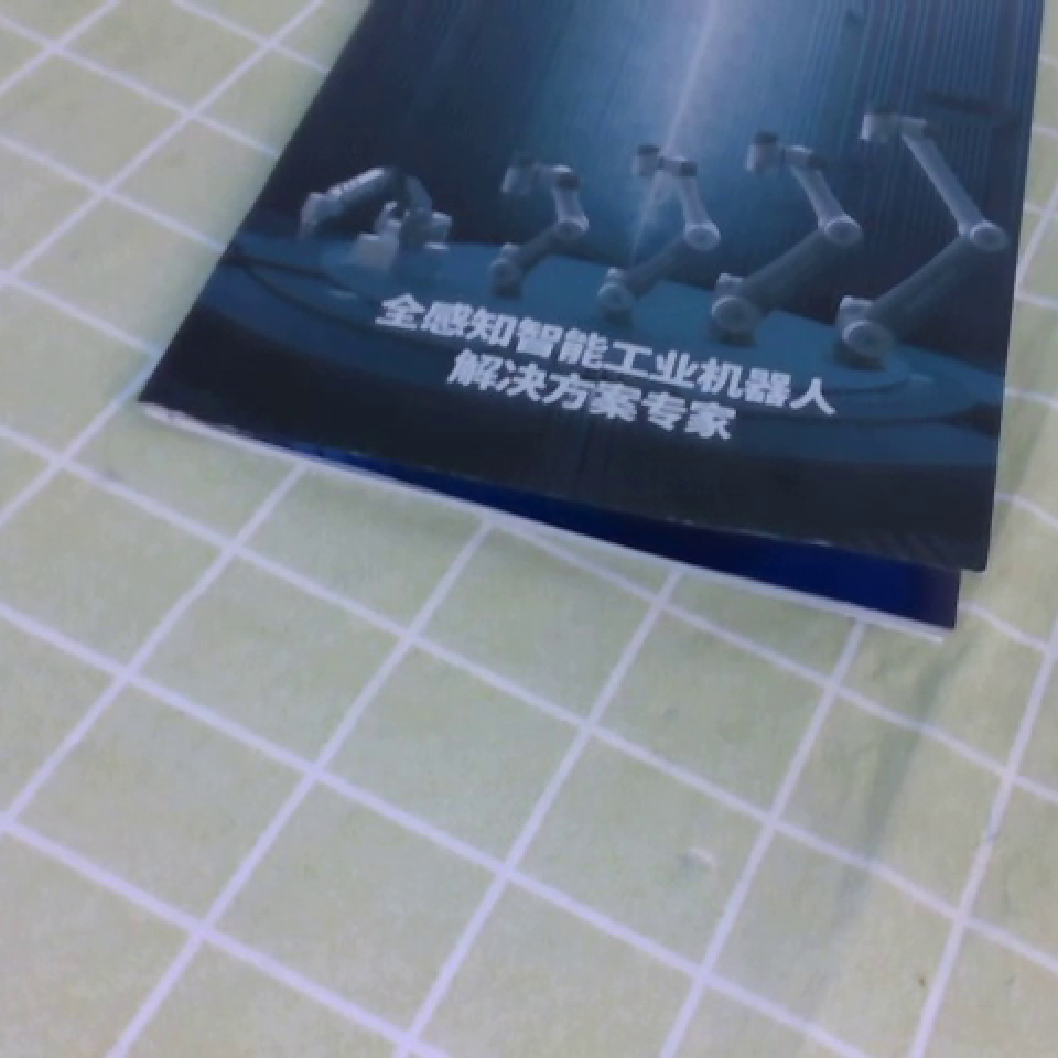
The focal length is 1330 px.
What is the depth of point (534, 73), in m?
0.425
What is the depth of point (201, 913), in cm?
28.1
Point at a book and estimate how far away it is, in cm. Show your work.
Location: (638, 274)
Endpoints: (235, 237), (1011, 315)
Size in pixels = √((1011 − 235)² + (315 − 237)²) = 780 px
True size ≈ 22.2 cm
Distance = focal length × true size ÷ size in pixels = 1330 × 22.2 ÷ 780 = 37.9 cm
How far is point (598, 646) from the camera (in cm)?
33.0
